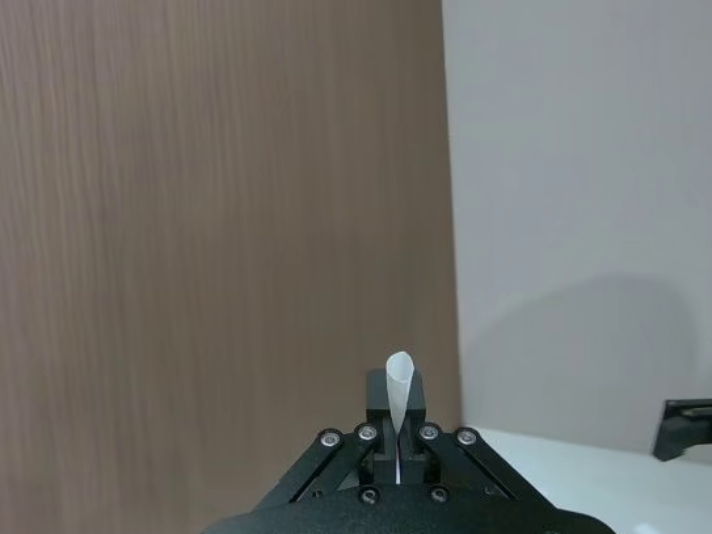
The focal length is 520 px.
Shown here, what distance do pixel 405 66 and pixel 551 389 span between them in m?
0.518

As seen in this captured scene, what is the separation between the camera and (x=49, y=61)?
1.063 ft

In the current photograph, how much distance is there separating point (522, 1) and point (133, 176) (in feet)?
1.978

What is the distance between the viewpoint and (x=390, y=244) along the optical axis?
660 millimetres

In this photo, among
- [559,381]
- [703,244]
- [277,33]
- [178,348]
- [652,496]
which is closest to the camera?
[178,348]

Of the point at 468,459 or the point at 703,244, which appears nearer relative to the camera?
the point at 468,459

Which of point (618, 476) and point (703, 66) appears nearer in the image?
point (703, 66)

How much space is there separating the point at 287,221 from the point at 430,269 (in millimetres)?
313

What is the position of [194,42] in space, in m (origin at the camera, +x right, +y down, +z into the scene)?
(-0.127, -0.177, 0.412)

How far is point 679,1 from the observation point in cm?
61.2

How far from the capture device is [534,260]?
764mm

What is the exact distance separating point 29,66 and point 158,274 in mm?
153

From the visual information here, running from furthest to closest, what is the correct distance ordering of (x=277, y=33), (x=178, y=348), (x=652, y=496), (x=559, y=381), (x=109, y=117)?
(x=559, y=381), (x=652, y=496), (x=277, y=33), (x=178, y=348), (x=109, y=117)

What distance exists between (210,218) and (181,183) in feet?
0.123

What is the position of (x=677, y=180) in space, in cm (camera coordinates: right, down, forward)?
(41.5, -11.2, 64.9)

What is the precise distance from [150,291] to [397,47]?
0.470 m

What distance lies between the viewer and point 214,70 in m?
0.428

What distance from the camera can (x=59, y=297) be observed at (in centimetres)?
33.0

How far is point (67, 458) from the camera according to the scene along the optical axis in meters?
0.333

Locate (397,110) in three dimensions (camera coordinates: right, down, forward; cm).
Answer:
(5.5, -20.3, 67.3)

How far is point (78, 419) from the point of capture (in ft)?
1.111

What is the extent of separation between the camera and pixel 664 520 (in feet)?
1.821

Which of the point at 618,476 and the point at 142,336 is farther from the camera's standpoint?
the point at 618,476
